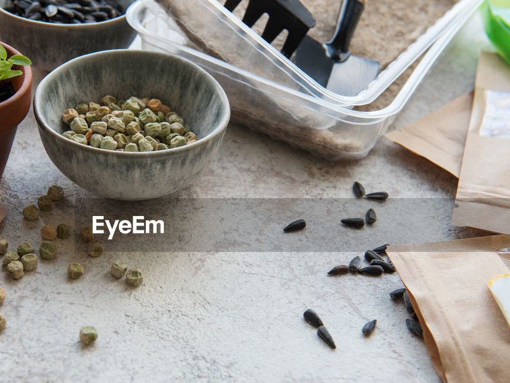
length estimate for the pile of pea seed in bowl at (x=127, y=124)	7.9 centimeters
